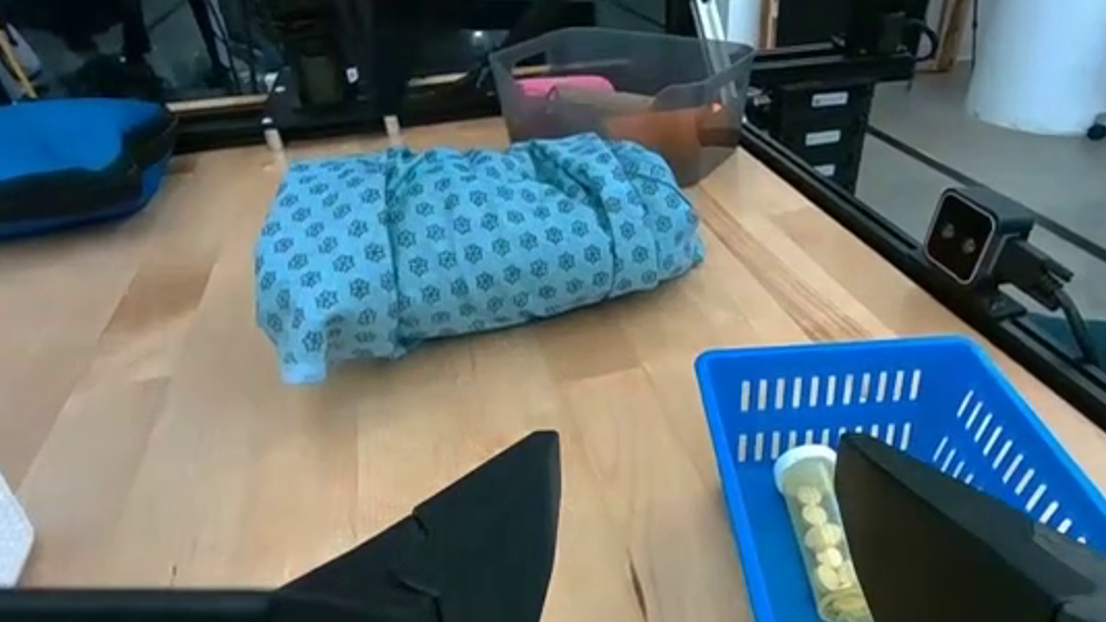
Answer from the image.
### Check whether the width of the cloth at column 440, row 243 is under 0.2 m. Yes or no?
Yes

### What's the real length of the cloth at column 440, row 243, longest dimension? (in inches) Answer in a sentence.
Taking its longest dimension, the cloth at column 440, row 243 measures about 9.6 in.

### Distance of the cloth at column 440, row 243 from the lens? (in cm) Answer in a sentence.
The estimated depth of the cloth at column 440, row 243 from the camera is 35.8 cm.

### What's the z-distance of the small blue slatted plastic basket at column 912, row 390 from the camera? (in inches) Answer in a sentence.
From the lens, the small blue slatted plastic basket at column 912, row 390 is about 11.5 in away.

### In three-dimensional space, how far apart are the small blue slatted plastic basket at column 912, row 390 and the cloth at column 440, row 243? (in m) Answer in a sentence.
The segment joining the small blue slatted plastic basket at column 912, row 390 and the cloth at column 440, row 243 has a length of 0.246 m.

